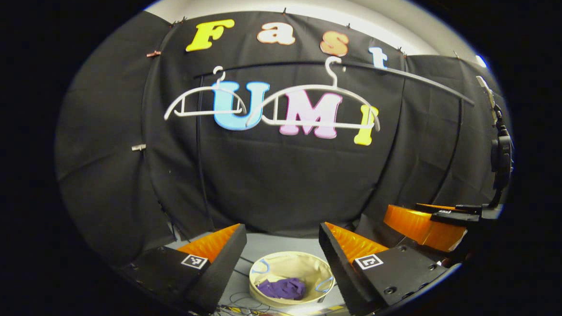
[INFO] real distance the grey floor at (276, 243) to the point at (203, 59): 1.459 meters
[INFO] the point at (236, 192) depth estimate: 0.916 meters
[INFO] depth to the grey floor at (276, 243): 0.998 meters
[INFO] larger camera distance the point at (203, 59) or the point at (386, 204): The point at (386, 204)
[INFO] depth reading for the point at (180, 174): 0.849 meters
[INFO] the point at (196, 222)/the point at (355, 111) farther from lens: The point at (196, 222)
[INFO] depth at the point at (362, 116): 0.775 meters
